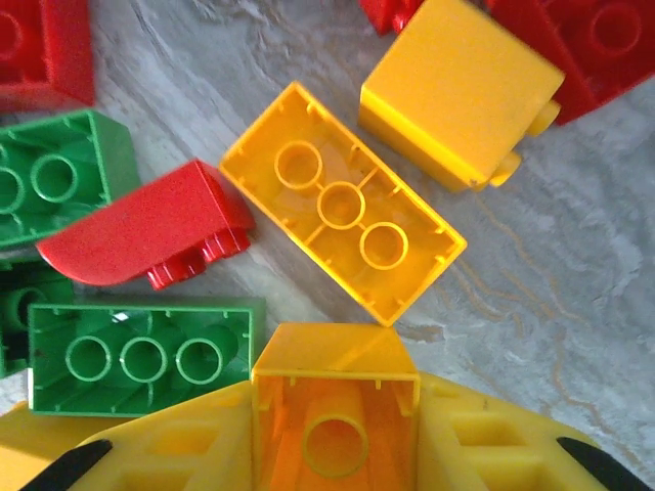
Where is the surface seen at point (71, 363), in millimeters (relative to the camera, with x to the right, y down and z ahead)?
(-73, 33, 111)

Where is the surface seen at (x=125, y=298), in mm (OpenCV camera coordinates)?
(-65, 17, 127)

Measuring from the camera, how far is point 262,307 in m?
0.13

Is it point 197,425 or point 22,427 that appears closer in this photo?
point 197,425

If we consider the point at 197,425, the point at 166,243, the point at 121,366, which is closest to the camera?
the point at 197,425

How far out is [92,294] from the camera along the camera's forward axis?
0.434 feet

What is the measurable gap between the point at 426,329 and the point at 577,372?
5.1 centimetres

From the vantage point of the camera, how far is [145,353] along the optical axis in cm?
11.7

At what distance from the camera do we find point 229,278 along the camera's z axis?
0.13 metres

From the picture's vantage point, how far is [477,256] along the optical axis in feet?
0.42

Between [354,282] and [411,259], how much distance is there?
0.058 ft

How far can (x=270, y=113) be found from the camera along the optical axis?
0.11 m

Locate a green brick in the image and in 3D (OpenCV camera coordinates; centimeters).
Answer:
[143, 352], at (-5.4, 3.1, 11.6)

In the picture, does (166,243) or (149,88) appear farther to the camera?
(149,88)

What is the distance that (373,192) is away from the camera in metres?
0.12

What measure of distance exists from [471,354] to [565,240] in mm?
47

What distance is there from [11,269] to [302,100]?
0.10m

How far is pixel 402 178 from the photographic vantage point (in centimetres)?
12.8

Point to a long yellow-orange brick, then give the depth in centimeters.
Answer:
[343,215], 11.3 centimeters
